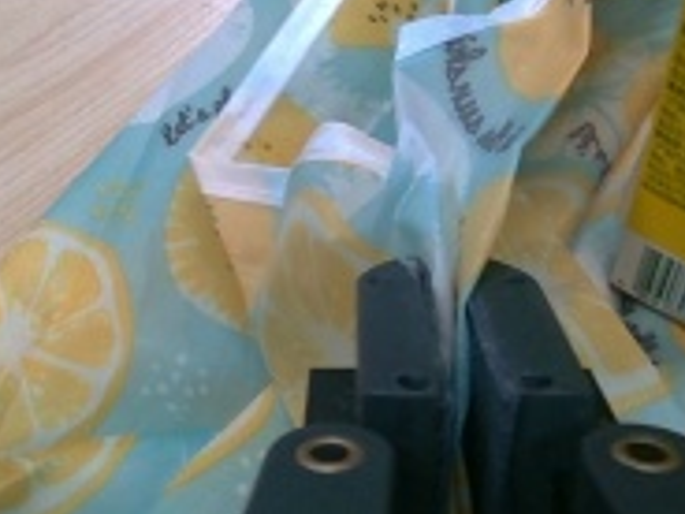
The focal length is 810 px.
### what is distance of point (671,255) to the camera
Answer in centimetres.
Close to 13.0 centimetres.

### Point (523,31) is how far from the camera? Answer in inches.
Close to 4.4 inches.

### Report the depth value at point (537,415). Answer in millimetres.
I'd say 76 millimetres.

